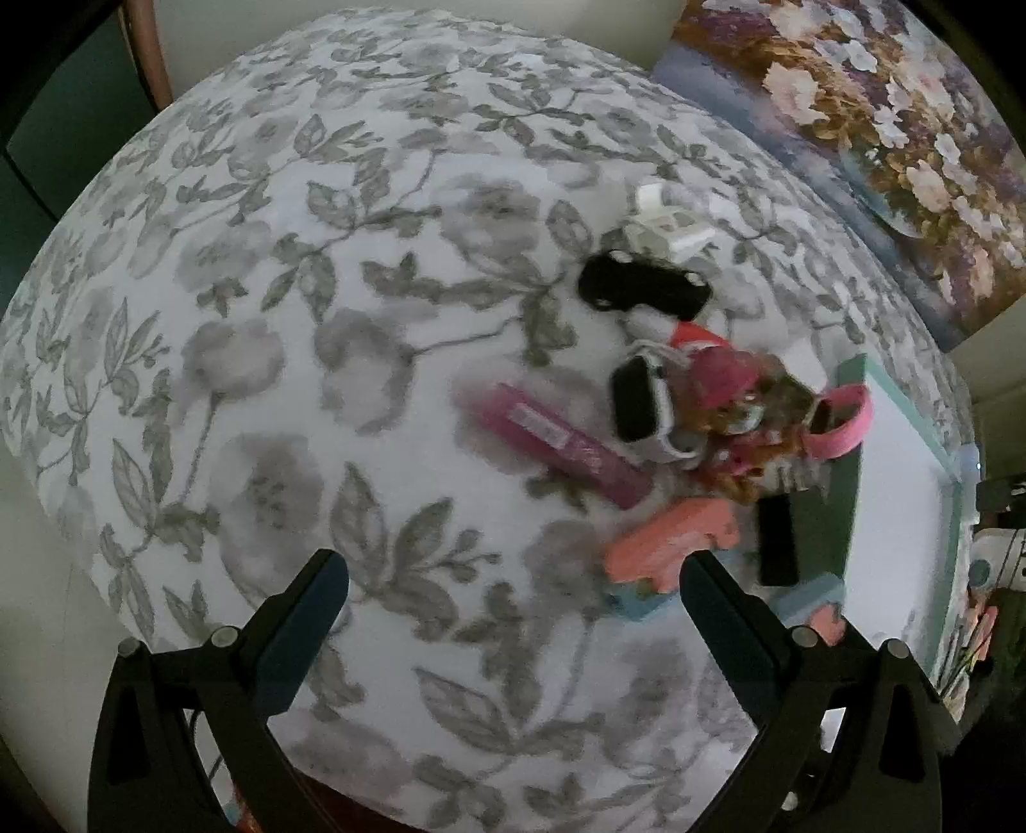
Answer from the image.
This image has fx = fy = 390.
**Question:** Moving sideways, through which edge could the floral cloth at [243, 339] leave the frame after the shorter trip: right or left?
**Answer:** Left.

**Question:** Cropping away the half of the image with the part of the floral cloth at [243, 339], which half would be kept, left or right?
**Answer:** Right.

